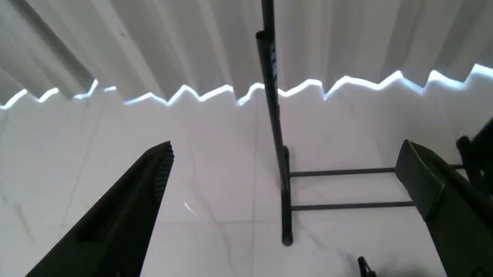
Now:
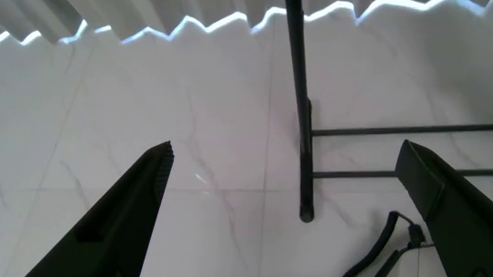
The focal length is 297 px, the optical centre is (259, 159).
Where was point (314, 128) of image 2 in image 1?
[291, 170]
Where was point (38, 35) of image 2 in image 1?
[55, 91]
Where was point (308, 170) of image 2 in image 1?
[287, 204]
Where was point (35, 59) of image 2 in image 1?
[53, 112]
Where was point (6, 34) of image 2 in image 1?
[25, 92]
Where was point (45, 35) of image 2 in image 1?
[62, 91]
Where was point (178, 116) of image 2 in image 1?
[181, 161]
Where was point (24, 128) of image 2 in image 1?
[45, 172]
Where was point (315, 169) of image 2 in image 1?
[292, 204]
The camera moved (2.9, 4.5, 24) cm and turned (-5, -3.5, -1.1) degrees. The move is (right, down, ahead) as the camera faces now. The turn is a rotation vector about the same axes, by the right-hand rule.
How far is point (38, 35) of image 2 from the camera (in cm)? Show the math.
Same point in image 1: (55, 91)
Lens distortion: small
With the camera's turn undone = (55, 91) rotated by (5, 3.5, 1.1) degrees = (78, 63)
Shift in x = 78 - 38 = 40 px
Pixels from centre = 78 - 259 = -181 px
Depth = (focal length * move right - pixels from centre * move ahead) / shift = (297 * 2.9 - (-181) * 24) / 40 = (861.3 - (-4344)) / 40 = 5205.3 / 40 = 130.1 cm
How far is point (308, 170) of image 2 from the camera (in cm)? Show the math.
Same point in image 1: (287, 204)
Lens distortion: small
With the camera's turn undone = (287, 204) rotated by (5, 3.5, 1.1) degrees = (304, 179)
Shift in y = 179 - 170 = 9 px, too small to triangulate
Depth ≈ 86.2 cm
